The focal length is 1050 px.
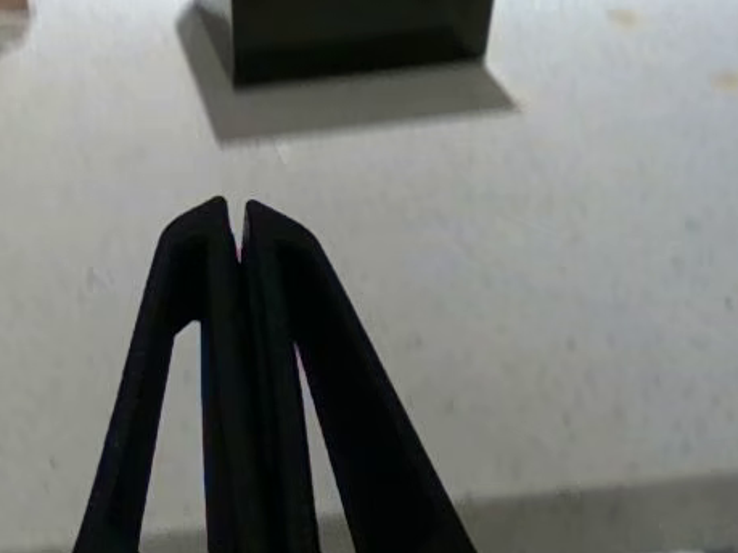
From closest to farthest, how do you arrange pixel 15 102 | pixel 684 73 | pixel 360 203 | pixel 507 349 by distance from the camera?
pixel 507 349
pixel 360 203
pixel 15 102
pixel 684 73

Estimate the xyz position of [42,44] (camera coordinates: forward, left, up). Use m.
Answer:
(0.566, 0.184, 0.133)

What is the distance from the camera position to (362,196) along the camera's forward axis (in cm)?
45.5

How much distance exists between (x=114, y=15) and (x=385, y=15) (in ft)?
0.57

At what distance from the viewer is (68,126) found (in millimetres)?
491

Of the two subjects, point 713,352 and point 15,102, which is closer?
point 713,352

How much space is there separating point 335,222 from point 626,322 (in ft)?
0.39

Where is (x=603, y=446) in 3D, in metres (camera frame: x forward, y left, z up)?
(0.343, -0.070, -0.052)

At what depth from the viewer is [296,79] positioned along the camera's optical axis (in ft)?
1.76

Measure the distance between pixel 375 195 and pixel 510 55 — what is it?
0.16 meters

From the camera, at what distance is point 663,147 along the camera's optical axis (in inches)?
19.69

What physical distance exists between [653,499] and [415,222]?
6.04 inches

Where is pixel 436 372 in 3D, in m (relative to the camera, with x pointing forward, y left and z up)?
(0.364, -0.021, -0.032)

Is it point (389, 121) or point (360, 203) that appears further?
point (389, 121)

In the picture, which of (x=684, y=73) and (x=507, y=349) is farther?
(x=684, y=73)

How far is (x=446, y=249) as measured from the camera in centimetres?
42.5

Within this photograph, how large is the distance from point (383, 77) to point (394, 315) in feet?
0.65

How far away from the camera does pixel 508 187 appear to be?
1.528ft

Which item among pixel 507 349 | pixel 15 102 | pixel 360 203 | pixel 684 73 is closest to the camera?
pixel 507 349

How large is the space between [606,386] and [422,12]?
0.25 metres

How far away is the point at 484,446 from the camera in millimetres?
337

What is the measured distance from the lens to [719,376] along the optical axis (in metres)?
0.38

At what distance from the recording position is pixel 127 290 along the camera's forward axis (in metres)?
0.39
